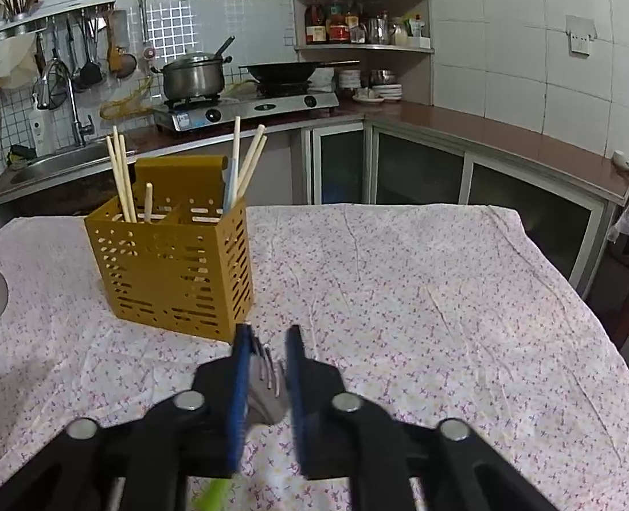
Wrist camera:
more remote of the point at [483, 46] and the point at [394, 275]: The point at [483, 46].
estimated depth of the point at [82, 155]: 41.9 in.
distance the point at [346, 347] to the point at [82, 155]: 48.4 in.
distance camera to the point at [296, 8]: 62.7 in.
measured depth of the point at [328, 89]: 69.5 in.
